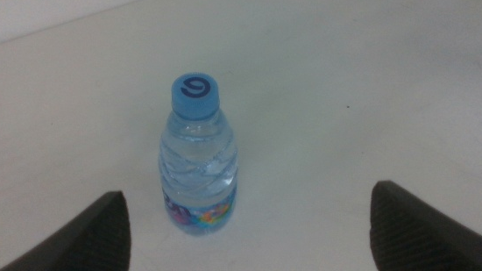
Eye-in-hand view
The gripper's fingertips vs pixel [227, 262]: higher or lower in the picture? The gripper's fingertips are higher in the picture.
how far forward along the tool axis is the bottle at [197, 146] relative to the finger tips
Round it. Roughly 14 centimetres ahead of the tips.
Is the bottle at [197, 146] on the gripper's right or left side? Looks like left.
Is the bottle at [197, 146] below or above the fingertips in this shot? In the shot, the bottle at [197, 146] is above the fingertips.
